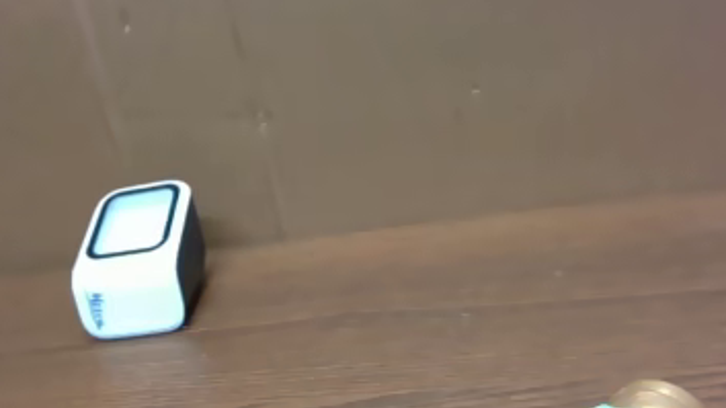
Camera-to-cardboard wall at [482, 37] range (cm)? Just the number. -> 56.4
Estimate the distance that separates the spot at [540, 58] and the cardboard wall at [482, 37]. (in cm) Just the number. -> 5.0
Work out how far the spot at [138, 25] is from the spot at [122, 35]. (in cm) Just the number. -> 1.9
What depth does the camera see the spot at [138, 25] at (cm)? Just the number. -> 59.1
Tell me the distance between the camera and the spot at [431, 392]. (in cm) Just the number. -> 39.5
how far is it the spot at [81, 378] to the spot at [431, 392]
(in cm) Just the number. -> 26.3
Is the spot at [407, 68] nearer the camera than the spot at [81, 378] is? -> no
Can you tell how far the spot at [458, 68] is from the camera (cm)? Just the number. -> 57.6
